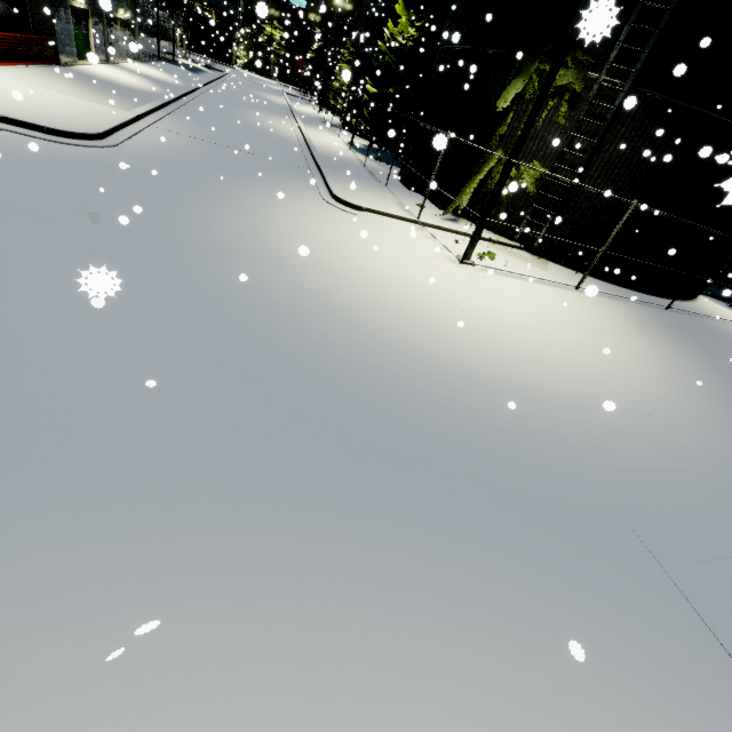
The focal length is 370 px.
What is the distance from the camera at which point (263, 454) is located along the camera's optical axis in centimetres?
415

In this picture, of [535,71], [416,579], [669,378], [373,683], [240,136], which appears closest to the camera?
[373,683]

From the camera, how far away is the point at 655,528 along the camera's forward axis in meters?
5.02

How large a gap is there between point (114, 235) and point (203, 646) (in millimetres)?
7362

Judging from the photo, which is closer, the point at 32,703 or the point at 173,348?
the point at 32,703

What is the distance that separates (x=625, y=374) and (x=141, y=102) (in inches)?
987

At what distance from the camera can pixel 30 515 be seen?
9.95 ft

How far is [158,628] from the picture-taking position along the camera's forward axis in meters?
2.71

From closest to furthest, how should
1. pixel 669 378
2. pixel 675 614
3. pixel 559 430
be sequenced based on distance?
pixel 675 614, pixel 559 430, pixel 669 378

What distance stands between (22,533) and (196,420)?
5.54ft

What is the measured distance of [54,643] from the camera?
2.49 m

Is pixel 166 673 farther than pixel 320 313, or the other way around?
pixel 320 313

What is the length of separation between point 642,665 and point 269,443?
4336 mm

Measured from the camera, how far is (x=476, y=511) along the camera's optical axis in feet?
14.3

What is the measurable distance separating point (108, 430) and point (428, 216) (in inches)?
559

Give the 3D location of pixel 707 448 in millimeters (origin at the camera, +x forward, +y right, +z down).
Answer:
(7160, 6679, 1622)

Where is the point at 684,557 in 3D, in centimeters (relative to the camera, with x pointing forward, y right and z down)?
(477, 415, 249)

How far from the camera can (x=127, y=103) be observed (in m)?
17.9

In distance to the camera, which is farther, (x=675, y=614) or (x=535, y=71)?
(x=535, y=71)

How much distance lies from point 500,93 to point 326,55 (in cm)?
4927

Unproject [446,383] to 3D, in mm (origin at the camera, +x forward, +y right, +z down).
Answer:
(6352, 1399, 308)

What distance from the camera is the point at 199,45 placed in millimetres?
65688

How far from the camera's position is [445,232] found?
14438 mm
